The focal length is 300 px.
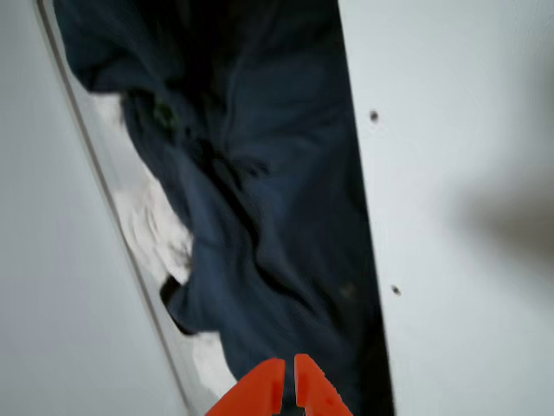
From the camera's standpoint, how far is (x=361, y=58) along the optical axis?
0.805ft

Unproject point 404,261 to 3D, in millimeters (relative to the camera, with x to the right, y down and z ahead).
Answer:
(117, 44, 273)

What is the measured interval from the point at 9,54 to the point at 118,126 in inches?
11.63

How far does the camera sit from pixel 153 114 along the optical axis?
73.7 centimetres

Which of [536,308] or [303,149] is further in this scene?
[303,149]

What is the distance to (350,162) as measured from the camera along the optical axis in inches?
14.44

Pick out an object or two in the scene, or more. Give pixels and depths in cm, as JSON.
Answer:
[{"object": "dark blue cloth", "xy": [252, 191], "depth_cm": 45.2}]

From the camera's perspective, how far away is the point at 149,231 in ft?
3.29

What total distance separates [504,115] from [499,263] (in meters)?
0.10

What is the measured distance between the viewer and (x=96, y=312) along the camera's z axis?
41.66 inches

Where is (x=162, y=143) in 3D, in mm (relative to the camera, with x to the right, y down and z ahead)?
(-283, -173, 754)

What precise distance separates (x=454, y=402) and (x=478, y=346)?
77 millimetres

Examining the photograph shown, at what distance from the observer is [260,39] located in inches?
14.21

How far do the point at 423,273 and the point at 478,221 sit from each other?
71 millimetres

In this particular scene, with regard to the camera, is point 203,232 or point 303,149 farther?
point 203,232

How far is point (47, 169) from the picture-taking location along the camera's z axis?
2.823 feet

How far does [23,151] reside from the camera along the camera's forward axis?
2.669ft

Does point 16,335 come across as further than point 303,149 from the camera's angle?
Yes
